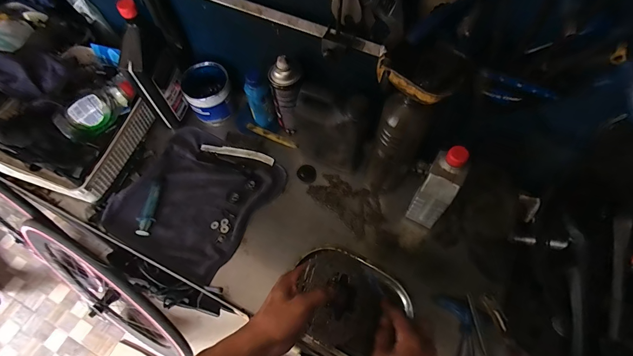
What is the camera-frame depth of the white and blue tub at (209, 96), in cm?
74.9
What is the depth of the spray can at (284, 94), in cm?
65.9
